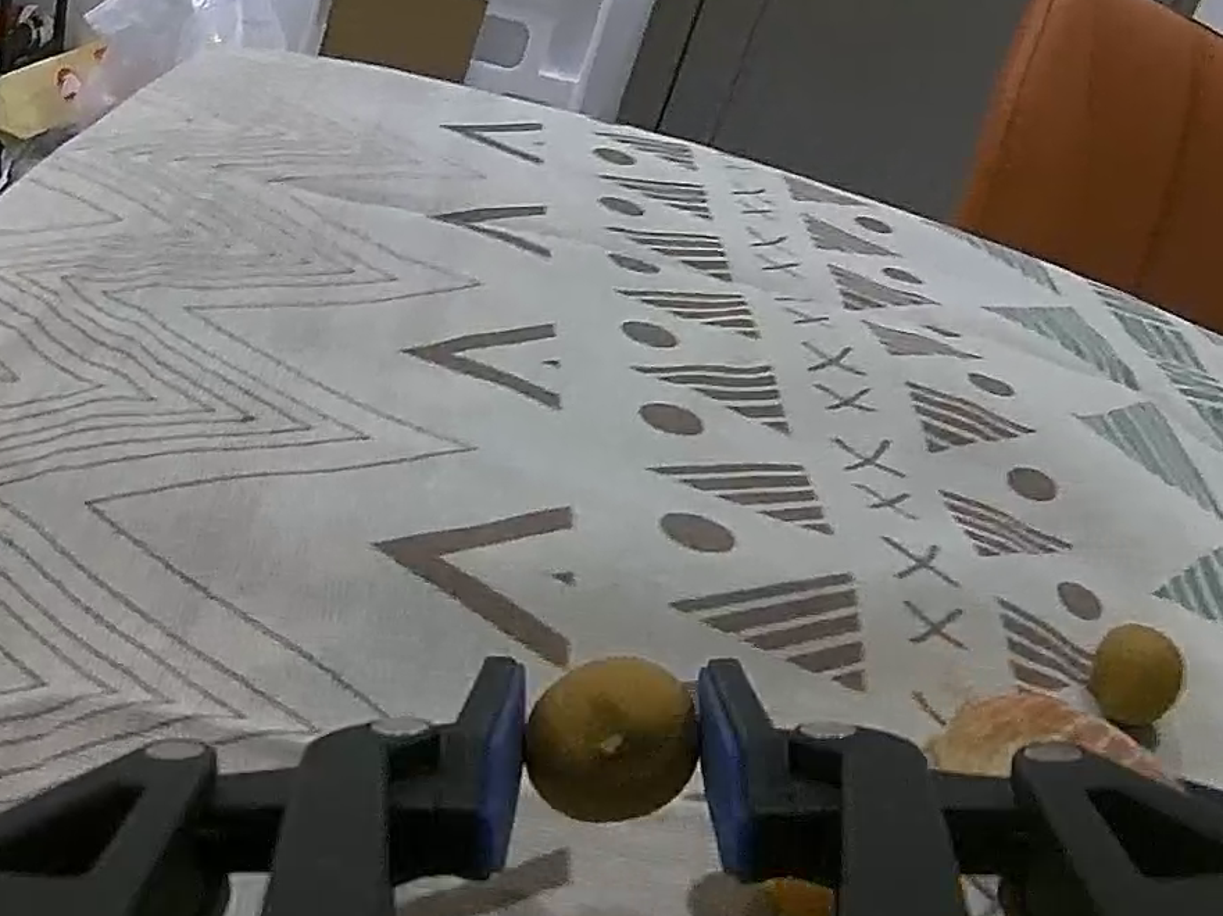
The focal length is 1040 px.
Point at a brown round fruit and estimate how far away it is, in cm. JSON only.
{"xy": [612, 739], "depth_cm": 12.5}
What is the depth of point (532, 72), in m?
1.613
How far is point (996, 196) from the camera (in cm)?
66.4
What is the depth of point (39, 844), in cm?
7.4
